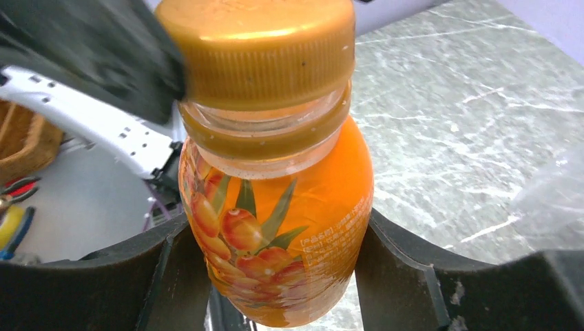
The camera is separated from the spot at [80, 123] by fourteen inches.
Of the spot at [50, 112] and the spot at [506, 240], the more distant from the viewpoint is the spot at [506, 240].
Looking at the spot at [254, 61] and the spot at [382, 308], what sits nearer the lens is the spot at [254, 61].
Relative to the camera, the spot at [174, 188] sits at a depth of seventeen inches.
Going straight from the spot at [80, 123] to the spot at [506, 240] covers twenty-four inches.
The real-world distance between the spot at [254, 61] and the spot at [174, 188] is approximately seventeen inches.
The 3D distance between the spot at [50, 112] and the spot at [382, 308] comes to seventeen inches.
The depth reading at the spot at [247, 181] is three inches.
